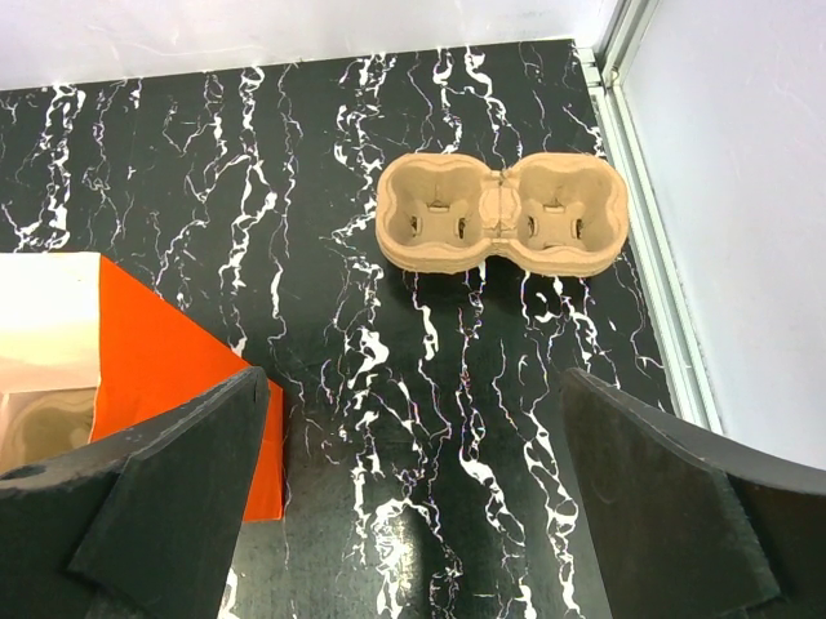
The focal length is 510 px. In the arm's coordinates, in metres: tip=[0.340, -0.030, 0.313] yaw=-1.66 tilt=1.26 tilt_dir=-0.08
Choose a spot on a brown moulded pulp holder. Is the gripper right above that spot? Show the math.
Brown moulded pulp holder: at (551, 213)
Where the gripper would land: (426, 474)
Error right in the picture ≈ 0.121 m
Error up in the picture ≈ 0.230 m
Picture right, in the arm's axes = (cos(yaw), sin(yaw)) = (cos(-1.66), sin(-1.66)) = (-0.089, -0.996)
Picture up, in the arm's axes = (-sin(yaw), cos(yaw)) = (0.996, -0.089)
Move = error right × picture right + error up × picture up = 0.121 × (-0.089, -0.996) + 0.230 × (0.996, -0.089) = (0.218, -0.141) m
Goal = tip + move = (0.340, -0.030) + (0.218, -0.141) = (0.558, -0.171) m
Distance to move = √(0.218² + (-0.141)²) = 0.260 m
Lined up (within 0.02 m)? 0.260 ≥ 0.02, so no
